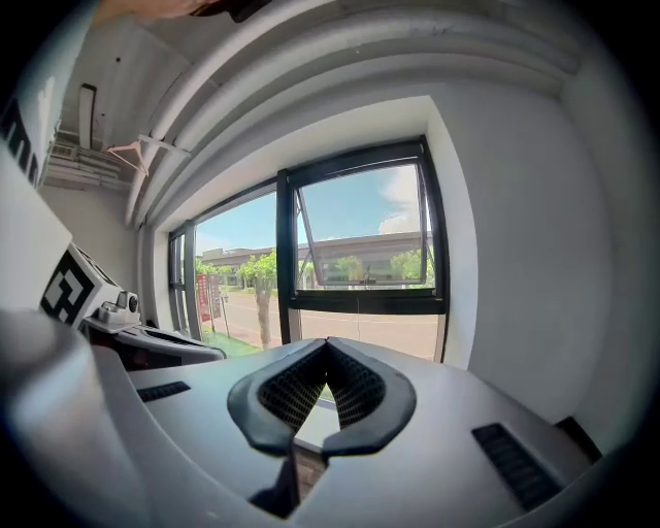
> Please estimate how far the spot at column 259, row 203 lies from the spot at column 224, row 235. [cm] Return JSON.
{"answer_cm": 57.3}
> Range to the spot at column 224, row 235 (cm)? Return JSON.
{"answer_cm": 141.2}
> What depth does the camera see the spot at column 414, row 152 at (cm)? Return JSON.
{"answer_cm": 67.8}
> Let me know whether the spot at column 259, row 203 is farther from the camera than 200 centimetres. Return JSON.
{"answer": false}
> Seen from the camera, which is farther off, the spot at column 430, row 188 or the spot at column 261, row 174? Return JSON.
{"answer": "spot at column 261, row 174"}
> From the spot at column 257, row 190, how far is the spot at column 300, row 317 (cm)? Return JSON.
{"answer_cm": 103.9}
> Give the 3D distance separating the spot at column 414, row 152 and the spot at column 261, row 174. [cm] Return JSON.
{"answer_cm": 100.9}
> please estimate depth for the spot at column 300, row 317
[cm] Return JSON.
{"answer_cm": 105.0}
